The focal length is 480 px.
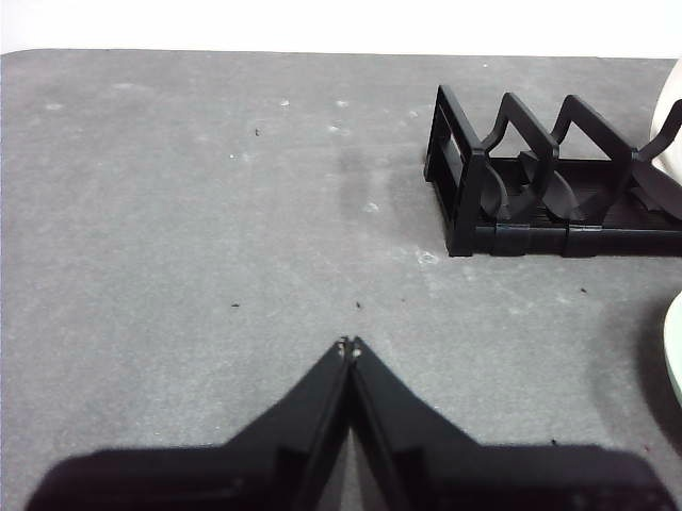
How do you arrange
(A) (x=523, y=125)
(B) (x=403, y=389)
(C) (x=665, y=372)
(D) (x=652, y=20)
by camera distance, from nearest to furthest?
(B) (x=403, y=389), (C) (x=665, y=372), (A) (x=523, y=125), (D) (x=652, y=20)

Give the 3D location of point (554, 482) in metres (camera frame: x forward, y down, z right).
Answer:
(0.052, 0.024, 0.022)

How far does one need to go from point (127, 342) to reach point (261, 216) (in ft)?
0.45

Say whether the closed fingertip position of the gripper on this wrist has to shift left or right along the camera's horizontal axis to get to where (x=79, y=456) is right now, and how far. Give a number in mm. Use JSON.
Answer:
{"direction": "left", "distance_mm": 116}

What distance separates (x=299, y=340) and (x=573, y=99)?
28.2cm

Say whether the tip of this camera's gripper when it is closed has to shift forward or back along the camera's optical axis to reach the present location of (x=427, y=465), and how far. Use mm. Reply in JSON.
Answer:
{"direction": "back", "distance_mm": 78}

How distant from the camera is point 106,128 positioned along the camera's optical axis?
1.537 feet

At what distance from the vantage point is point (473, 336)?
27.5 centimetres

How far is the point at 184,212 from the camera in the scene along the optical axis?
14.20 inches

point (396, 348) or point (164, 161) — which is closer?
point (396, 348)

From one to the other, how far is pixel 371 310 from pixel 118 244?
177 mm

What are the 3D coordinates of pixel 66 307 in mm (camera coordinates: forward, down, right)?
(279, 29, -162)

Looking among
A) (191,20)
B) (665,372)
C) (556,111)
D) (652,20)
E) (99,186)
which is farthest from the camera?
(652,20)

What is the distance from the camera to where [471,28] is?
2.345ft

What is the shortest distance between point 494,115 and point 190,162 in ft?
1.10

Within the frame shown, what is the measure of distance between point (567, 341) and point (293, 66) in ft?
1.70

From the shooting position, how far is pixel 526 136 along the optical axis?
0.34 m

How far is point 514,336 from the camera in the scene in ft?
0.91

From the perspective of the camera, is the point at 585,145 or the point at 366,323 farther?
the point at 585,145

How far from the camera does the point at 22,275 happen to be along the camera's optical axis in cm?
29.8

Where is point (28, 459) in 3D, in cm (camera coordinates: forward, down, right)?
(20.7, 8.7, -13.8)

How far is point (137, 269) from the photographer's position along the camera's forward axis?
306 millimetres

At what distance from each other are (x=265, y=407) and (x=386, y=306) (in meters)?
0.10

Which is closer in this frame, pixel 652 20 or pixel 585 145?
pixel 585 145

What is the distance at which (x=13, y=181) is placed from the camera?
1.263ft

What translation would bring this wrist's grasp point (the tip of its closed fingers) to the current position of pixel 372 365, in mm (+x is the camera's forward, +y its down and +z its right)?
(-22, -2, 5)

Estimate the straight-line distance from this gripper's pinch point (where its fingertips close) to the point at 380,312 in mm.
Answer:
156
